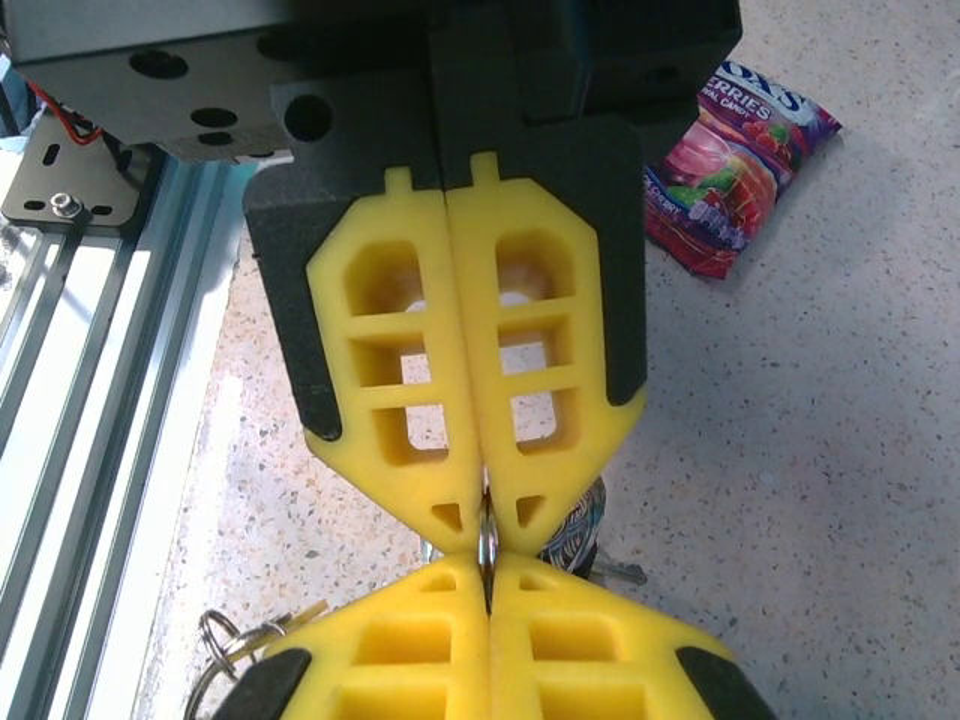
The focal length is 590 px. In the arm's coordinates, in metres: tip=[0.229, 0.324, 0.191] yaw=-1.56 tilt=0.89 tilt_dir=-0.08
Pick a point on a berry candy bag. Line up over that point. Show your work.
Berry candy bag: at (714, 191)
Going straight down, the gripper lands at: (447, 615)
Error right in the picture ≈ 0.145 m
Error up in the picture ≈ 0.217 m
Picture right, in the arm's axes = (cos(yaw), sin(yaw)) = (cos(-1.56), sin(-1.56)) = (0.011, -1.000)
Picture up, in the arm's axes = (-sin(yaw), cos(yaw)) = (1.000, 0.011)
Move = error right × picture right + error up × picture up = 0.145 × (0.011, -1.000) + 0.217 × (1.000, 0.011) = (0.219, -0.143) m
Target = tip + move = (0.229, 0.324) + (0.219, -0.143) = (0.448, 0.181) m
Length of the move = √(0.219² + (-0.143)²) = 0.262 m
Lined up to begin with (within 0.02 m)? 0.262 ≥ 0.02, so no
